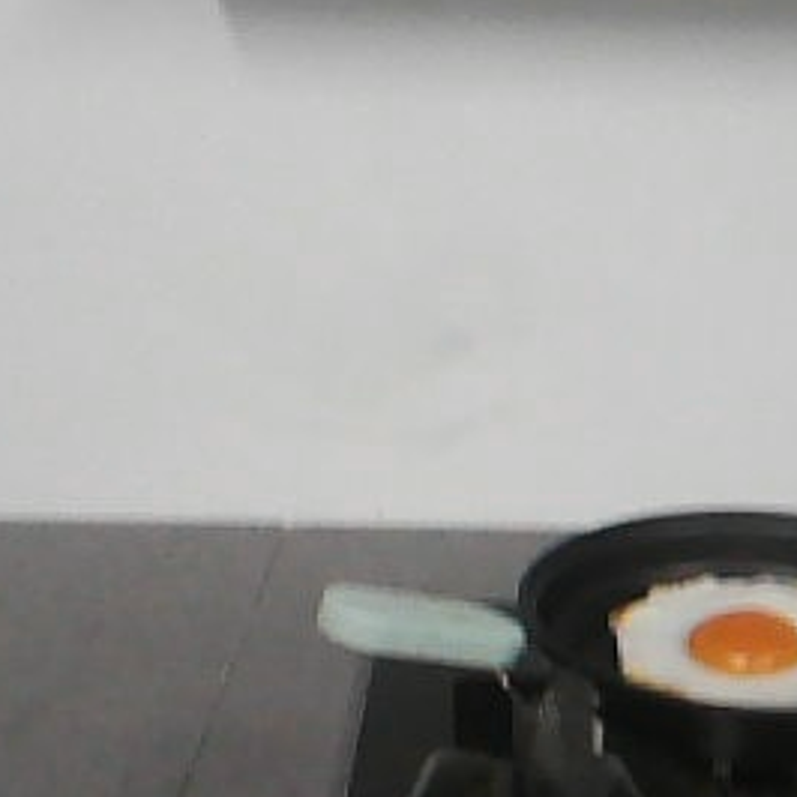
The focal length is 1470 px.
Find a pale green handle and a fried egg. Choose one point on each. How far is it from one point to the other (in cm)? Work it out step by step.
Pale green handle: at (388, 621), depth ≈ 42.5 cm
Fried egg: at (759, 642), depth ≈ 48.9 cm
Offset in the image plane ≈ 11.8 cm
Depth offset = 48.9 − 42.5 = 6.4 cm
Straight-line distance = √(offset in the image plane² + depth offset²) = √(11.8² + 6.4²) = 13.4 cm
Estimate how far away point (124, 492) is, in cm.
78.1
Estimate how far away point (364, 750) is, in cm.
57.2
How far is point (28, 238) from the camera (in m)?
0.723
